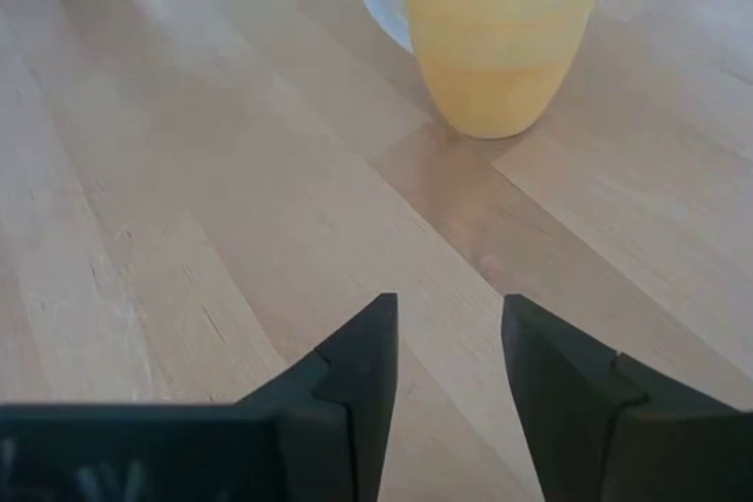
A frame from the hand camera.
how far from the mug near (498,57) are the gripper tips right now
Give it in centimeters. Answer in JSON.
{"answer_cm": 13.3}
